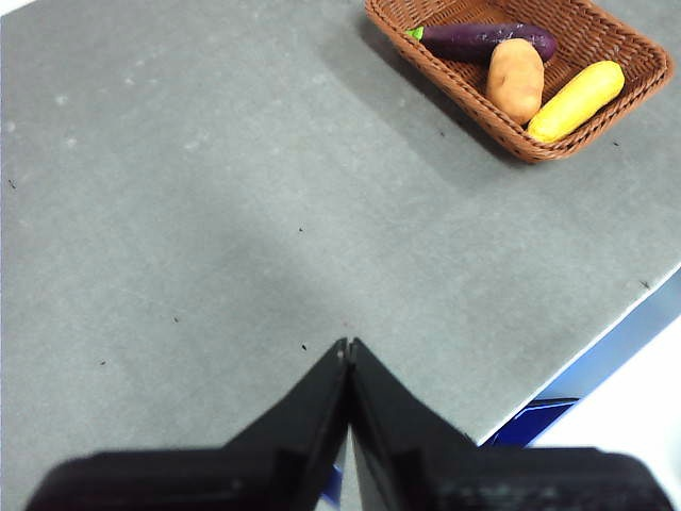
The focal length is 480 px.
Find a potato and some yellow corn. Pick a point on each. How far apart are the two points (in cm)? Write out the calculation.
Potato: at (516, 68), depth ≈ 47.3 cm
Yellow corn: at (599, 82), depth ≈ 46.1 cm
Difference across the image ≈ 7.7 cm
Depth difference = 47.3 - 46.1 = 1.2 cm
Distance = √(difference across the image² + depth difference²) = √(7.7² + 1.2²) = 7.8 cm
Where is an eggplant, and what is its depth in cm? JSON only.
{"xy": [462, 42], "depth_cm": 52.6}
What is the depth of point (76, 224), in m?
0.507
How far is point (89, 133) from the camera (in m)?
0.557
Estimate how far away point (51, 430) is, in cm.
42.0
